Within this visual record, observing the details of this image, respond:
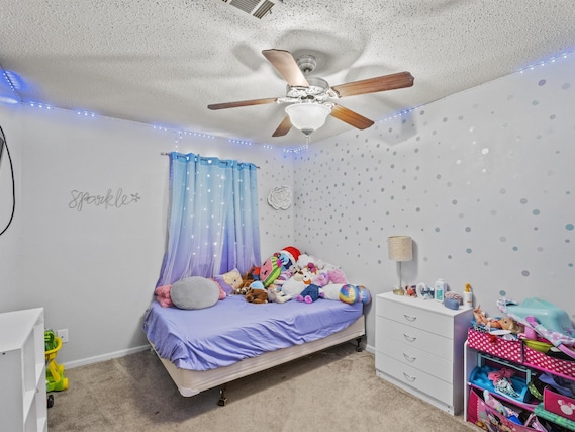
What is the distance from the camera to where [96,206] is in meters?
3.07

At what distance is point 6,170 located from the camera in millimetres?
2153

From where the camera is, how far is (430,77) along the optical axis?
2263mm

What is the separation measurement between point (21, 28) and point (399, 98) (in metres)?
2.61

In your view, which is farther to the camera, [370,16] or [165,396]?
[165,396]

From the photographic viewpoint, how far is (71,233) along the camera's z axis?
2.95 m

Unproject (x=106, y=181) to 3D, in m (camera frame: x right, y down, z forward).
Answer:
(-1.82, -0.35, 3.12)

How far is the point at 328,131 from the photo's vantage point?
3.56 metres

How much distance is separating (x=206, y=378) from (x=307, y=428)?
79 centimetres

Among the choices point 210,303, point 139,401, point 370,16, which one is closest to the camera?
point 370,16

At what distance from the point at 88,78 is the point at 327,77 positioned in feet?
5.79

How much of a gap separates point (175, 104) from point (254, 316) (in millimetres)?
2008

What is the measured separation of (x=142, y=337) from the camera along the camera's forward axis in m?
3.32

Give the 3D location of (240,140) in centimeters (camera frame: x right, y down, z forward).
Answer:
(-61, -97, 394)

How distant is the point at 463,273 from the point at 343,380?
137 centimetres

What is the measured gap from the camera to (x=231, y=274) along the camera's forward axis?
3.63 meters

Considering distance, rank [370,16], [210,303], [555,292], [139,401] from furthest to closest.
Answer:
[210,303] > [139,401] > [555,292] > [370,16]

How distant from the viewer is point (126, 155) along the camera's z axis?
3226 millimetres

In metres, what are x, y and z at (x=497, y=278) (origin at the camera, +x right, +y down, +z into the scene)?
(1.57, 0.47, 2.28)

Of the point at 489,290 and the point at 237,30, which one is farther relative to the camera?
the point at 489,290

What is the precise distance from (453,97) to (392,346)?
7.13 ft

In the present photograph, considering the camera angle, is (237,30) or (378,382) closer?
(237,30)

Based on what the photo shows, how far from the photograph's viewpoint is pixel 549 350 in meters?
1.85
